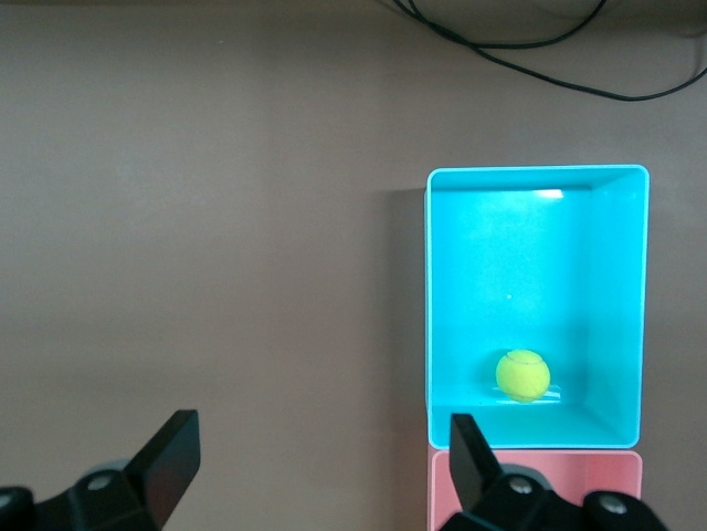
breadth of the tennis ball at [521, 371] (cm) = 6
